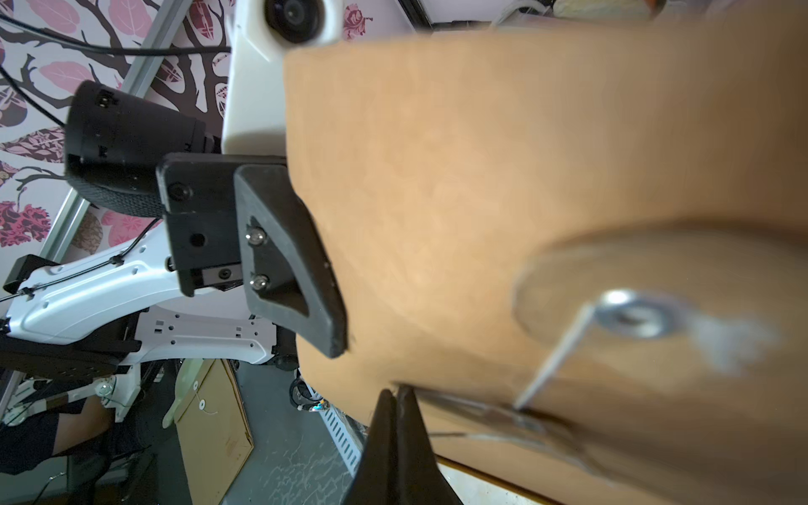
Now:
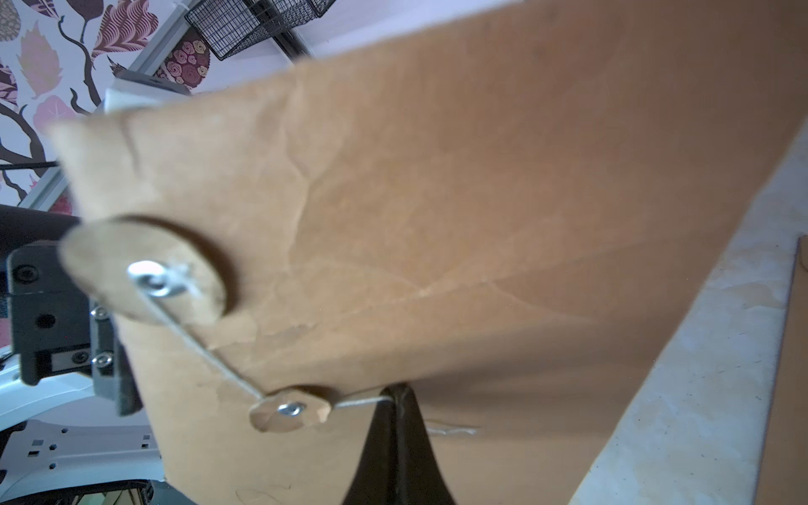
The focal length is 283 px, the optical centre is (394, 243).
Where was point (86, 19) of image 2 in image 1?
out of view
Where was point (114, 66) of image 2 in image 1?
out of view
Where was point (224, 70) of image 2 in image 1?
out of view
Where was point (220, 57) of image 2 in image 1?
out of view
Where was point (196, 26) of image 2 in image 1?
out of view
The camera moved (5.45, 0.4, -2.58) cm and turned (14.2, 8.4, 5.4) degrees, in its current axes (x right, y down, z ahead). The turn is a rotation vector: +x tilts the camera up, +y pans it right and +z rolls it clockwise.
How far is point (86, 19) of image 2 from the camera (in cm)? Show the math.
Match in image 1: out of view, so can't triangulate
Depth by eye: about 50.1 cm
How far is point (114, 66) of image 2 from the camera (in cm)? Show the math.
Match in image 1: out of view, so can't triangulate
Depth by eye: about 53.6 cm
